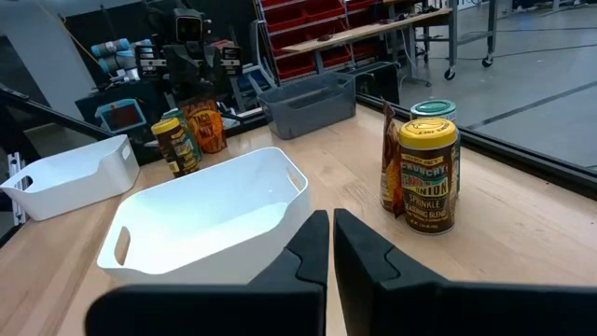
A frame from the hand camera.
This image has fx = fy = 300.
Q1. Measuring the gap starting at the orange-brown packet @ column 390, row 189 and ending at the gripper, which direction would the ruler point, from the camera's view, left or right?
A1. left

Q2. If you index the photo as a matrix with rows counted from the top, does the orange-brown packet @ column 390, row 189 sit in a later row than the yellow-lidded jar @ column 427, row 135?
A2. yes

